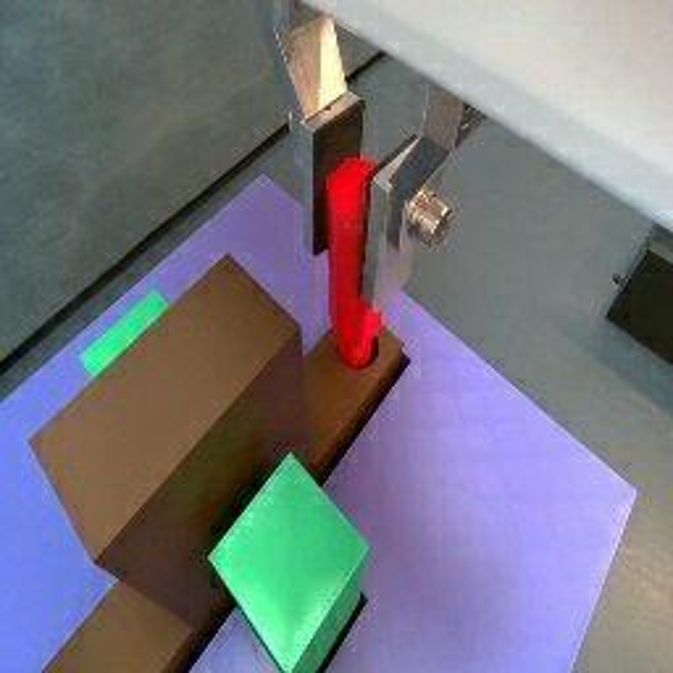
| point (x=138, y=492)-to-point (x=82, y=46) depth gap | 18.9 cm |
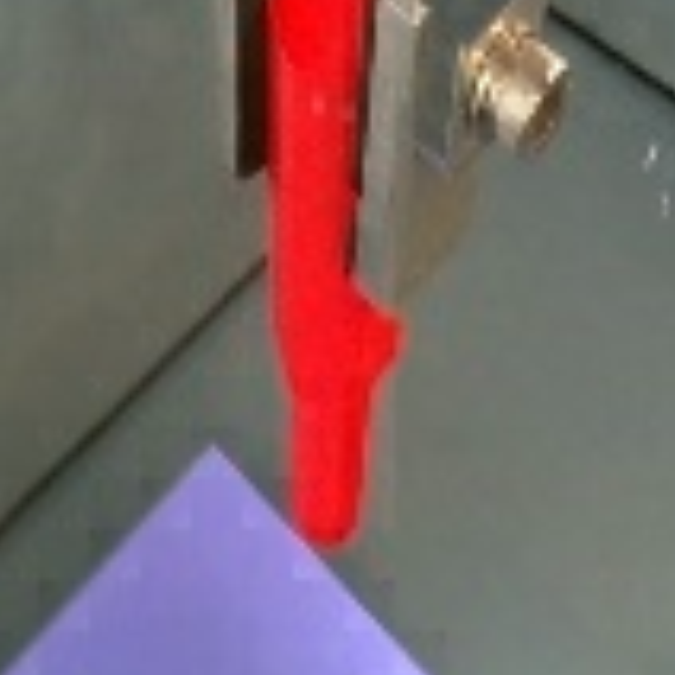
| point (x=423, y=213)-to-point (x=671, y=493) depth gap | 33.9 cm |
